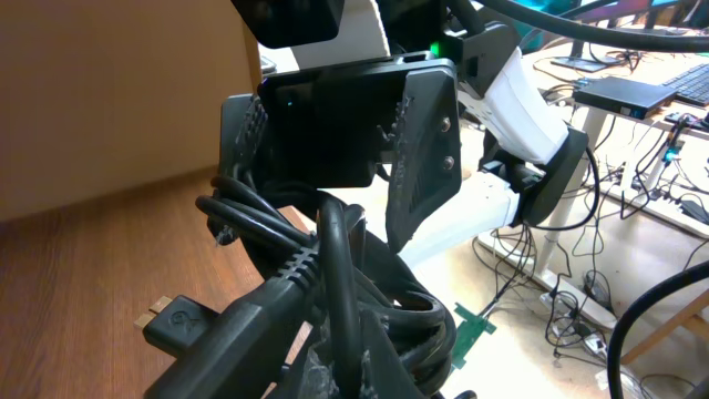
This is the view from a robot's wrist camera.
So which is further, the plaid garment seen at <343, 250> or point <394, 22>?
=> plaid garment not found
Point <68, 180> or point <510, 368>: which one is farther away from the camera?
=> point <510, 368>
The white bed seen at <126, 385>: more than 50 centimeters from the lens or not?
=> no white bed in view
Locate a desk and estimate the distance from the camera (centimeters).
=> <557, 73>, 124 centimeters
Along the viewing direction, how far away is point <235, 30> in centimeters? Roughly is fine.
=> 70
